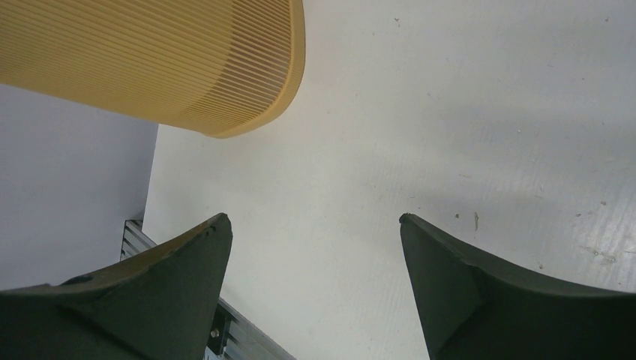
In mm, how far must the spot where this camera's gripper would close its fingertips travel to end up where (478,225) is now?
198

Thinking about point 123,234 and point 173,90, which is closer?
point 173,90

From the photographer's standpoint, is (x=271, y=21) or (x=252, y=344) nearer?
(x=271, y=21)

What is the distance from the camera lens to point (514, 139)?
0.881 ft

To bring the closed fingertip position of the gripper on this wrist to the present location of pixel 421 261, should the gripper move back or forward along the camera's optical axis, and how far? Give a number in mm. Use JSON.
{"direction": "back", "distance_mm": 28}

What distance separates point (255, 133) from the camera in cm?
46.2

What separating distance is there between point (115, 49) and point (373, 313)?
35.5 centimetres

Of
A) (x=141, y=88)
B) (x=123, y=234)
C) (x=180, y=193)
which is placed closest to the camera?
(x=141, y=88)

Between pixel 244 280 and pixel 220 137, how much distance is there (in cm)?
21.6

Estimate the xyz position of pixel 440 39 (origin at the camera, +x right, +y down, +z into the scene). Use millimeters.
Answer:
(121, -138, 309)

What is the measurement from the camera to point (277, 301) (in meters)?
0.427

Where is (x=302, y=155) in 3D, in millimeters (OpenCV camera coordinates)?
(-18, -33, 407)

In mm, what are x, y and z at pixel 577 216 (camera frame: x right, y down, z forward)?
(200, 27, 241)

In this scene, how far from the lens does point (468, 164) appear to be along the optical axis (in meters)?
0.290

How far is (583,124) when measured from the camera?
0.242 metres

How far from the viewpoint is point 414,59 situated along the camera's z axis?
1.063 feet

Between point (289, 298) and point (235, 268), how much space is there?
0.370 feet

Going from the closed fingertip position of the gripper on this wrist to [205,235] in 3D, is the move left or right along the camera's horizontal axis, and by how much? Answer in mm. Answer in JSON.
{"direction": "left", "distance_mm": 39}

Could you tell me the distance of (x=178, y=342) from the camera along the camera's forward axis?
0.094 meters

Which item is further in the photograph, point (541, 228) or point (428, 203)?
point (428, 203)

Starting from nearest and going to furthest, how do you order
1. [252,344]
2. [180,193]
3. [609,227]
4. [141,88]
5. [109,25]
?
[609,227] → [109,25] → [141,88] → [252,344] → [180,193]

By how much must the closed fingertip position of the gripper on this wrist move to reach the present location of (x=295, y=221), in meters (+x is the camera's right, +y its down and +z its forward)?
(-0.025, 0.034, 0.262)

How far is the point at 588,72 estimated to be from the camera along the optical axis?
9.50 inches

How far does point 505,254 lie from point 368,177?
147 mm

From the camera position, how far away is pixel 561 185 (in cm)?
24.8

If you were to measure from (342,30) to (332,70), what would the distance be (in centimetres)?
4.8

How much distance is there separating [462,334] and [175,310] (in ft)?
0.265
